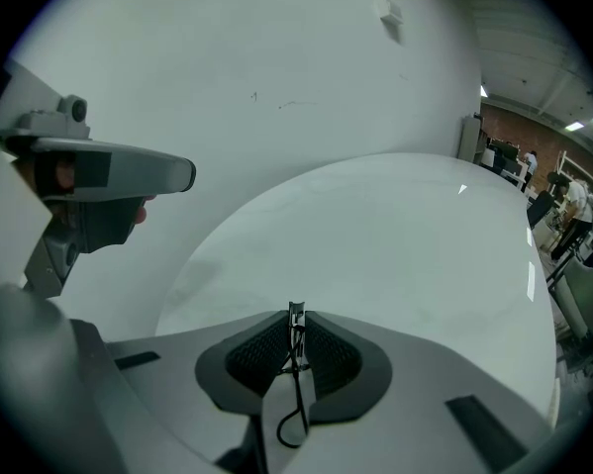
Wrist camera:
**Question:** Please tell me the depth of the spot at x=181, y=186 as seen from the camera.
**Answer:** 8.9 cm

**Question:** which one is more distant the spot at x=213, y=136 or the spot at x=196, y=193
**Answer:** the spot at x=196, y=193

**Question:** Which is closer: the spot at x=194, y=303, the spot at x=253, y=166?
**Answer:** the spot at x=194, y=303

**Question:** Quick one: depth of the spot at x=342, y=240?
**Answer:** 18.2 cm

